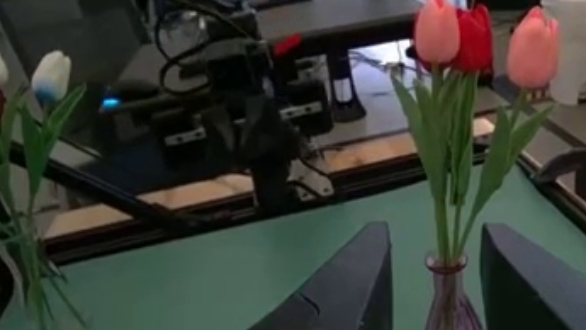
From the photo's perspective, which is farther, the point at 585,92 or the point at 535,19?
the point at 585,92

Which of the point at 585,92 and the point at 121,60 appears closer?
the point at 121,60

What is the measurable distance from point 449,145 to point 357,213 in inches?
14.64

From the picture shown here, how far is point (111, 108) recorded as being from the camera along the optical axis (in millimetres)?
1253

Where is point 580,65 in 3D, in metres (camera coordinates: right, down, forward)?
(1.513, -0.526, 2.709)

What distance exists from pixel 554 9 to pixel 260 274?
258.4 centimetres

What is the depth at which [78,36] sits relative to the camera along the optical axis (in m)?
1.847

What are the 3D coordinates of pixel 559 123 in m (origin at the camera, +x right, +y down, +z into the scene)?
(1.360, -0.212, 2.646)

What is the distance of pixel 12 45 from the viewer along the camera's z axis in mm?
1762

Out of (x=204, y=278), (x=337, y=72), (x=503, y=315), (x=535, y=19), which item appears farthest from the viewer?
(x=337, y=72)

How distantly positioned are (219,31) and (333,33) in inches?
25.40

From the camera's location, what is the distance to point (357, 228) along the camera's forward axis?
0.736 metres

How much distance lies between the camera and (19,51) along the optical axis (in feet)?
5.766

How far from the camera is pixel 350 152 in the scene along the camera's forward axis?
92.9cm

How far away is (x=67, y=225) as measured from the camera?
0.891 m

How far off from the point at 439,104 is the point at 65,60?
1.230 feet

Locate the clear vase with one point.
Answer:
[41,300]

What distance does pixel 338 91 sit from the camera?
3.357 metres
